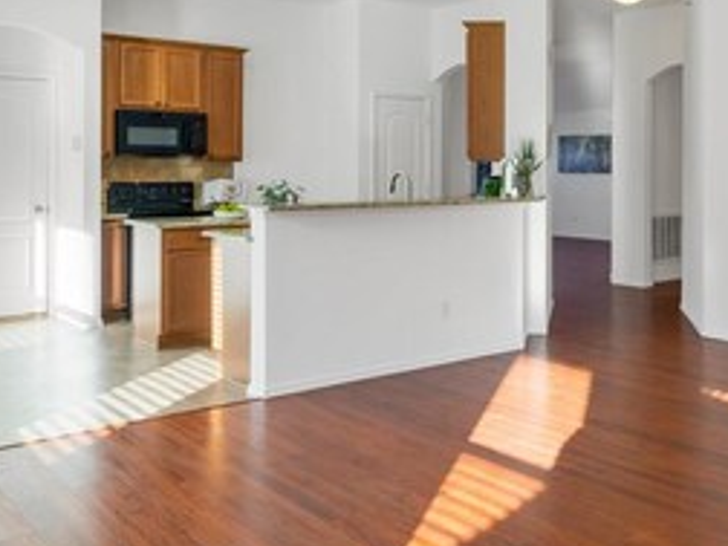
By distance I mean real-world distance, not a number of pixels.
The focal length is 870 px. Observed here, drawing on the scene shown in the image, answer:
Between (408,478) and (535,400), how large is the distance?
1.31m

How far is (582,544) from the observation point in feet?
10.1

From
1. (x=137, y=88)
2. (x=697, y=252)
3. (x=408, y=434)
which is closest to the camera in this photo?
(x=408, y=434)

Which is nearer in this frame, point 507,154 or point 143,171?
point 507,154

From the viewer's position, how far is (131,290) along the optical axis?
7.66 m

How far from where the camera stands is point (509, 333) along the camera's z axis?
6.26 metres

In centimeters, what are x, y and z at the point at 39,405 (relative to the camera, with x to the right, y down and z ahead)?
(-168, 69, 542)

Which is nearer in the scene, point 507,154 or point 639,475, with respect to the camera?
point 639,475

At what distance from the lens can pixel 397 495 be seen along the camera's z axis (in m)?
3.69

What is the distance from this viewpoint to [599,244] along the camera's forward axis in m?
13.6

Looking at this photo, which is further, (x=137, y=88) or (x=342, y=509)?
(x=137, y=88)

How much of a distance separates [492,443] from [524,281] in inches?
94.8

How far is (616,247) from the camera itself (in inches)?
364

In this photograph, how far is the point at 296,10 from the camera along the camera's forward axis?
29.4 feet

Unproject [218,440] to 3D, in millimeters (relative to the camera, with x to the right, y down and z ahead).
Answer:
(-646, 789, 4598)

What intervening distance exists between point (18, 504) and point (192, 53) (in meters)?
5.30

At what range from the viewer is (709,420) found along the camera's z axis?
4333 millimetres

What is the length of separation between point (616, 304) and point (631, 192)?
4.96 feet

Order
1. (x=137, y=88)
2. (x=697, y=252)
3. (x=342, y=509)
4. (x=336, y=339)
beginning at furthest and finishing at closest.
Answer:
(x=137, y=88) > (x=697, y=252) > (x=336, y=339) > (x=342, y=509)

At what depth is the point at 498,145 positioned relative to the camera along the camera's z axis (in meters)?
7.07

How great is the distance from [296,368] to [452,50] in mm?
4832

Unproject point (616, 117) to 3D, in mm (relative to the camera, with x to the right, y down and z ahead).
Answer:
(2708, -1671, 8968)

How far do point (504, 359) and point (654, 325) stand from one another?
1.72 meters
